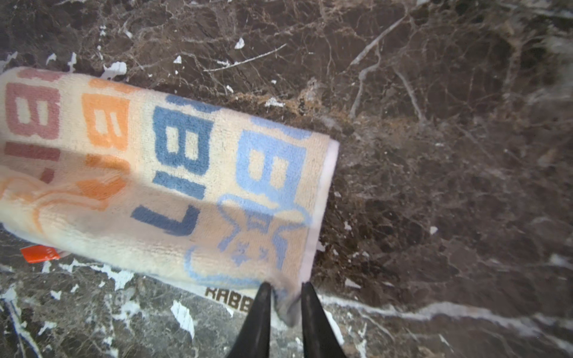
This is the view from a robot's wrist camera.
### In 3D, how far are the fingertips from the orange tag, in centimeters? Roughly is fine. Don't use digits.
nineteen centimetres

